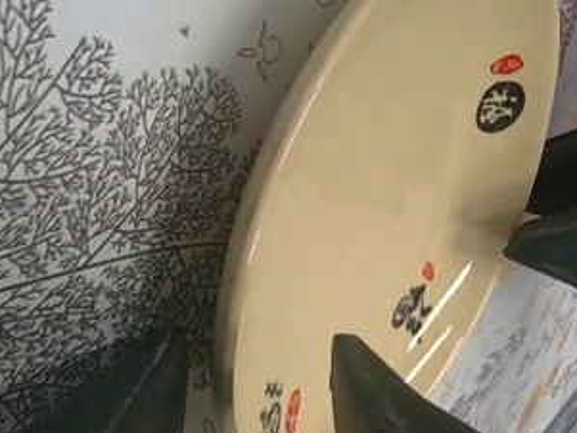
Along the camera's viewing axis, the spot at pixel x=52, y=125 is 0.109 meters out.
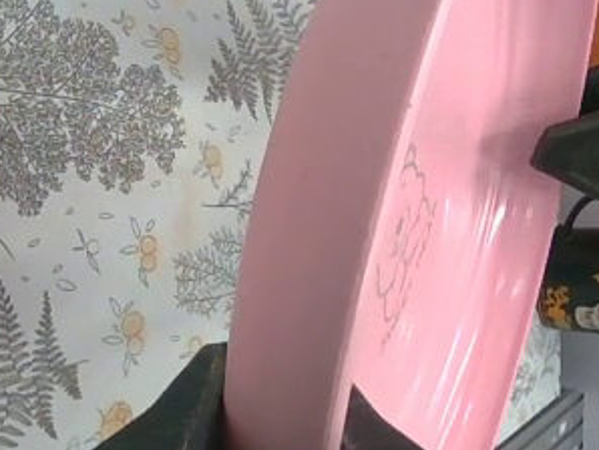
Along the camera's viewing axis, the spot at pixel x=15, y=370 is 0.302 meters out.
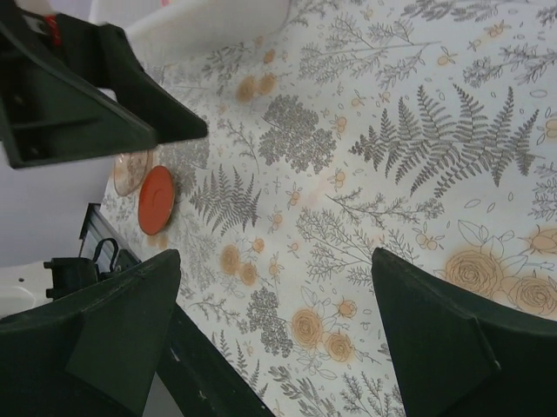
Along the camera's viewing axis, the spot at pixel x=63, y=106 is 0.199 meters out.
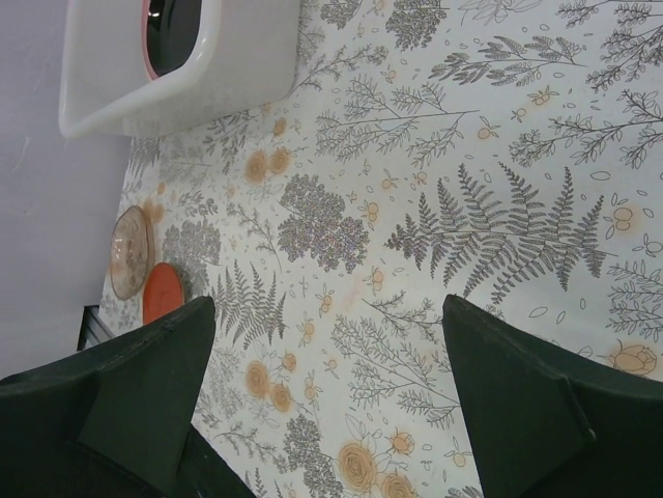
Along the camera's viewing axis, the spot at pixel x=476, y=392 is 0.116 meters out.
